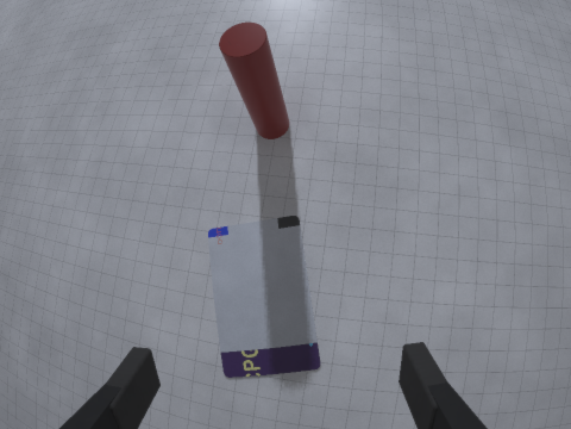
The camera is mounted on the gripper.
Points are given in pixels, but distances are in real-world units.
Point (269, 79) lies at a distance from point (496, 50) of about 7.2 inches.
The cylinder at (256, 78) has a depth from the camera of 5.9 inches.
The actual distance between point (451, 201) and the cylinder at (256, 78) is close to 5.0 inches.
Between point (269, 79) and the card at (263, 298), the more distant from the lens is the card at (263, 298).
